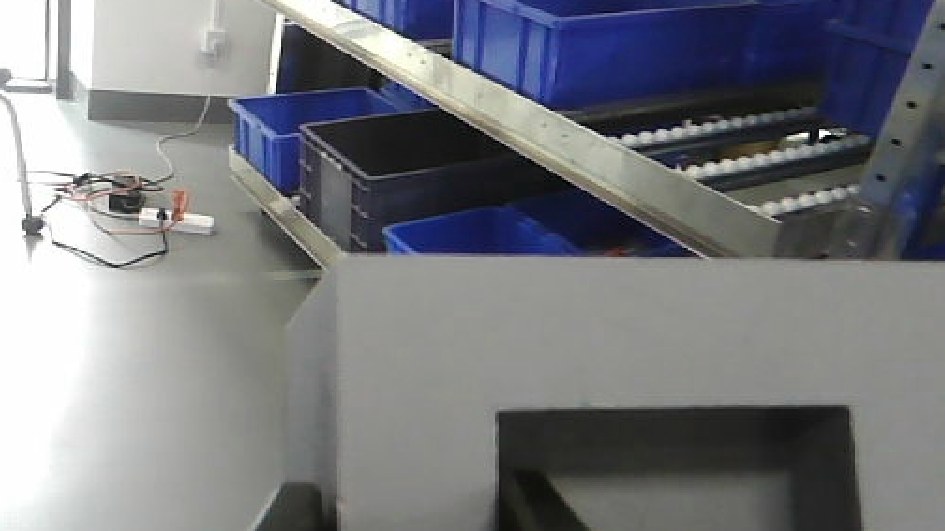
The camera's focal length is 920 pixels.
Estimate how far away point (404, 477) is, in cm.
11.6
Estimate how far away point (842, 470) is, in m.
0.13
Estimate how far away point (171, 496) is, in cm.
168.2
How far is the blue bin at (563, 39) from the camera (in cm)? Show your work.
Real size ~ 53.3 cm
Opposite edges: (455, 44), (747, 31)
Size in the image = sqrt((747 - 455)**2 + (44 - 31)**2) = 292 px
Distance = focal length * real size / size in the image = 920 * 53.3 / 292 = 167.9 cm
